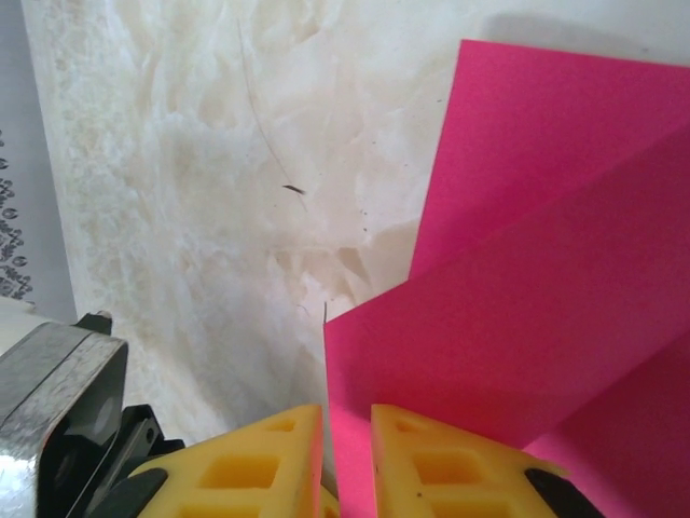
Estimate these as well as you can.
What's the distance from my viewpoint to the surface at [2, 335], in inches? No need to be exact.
It's 4 in away.
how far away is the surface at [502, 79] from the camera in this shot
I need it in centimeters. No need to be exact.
Maybe 8 cm.
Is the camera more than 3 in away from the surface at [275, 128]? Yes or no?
yes
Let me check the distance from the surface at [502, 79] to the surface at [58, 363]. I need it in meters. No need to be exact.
About 0.12 m, straight-line.
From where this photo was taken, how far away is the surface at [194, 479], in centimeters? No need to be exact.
Roughly 6 cm from the viewpoint.
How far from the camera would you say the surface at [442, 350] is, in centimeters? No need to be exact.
It's about 8 cm away.
